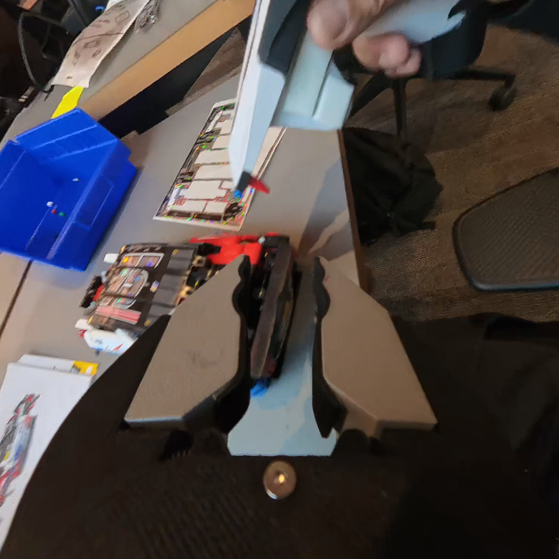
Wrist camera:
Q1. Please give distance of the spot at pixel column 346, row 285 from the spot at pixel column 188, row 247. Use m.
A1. 0.151 metres

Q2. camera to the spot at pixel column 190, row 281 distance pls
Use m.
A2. 0.211 metres

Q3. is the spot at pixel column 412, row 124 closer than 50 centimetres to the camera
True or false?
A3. False

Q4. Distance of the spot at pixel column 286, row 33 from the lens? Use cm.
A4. 12.1 centimetres

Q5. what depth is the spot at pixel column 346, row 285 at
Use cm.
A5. 10.8 centimetres

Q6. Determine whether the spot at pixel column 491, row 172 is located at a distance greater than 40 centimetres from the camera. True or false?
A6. True

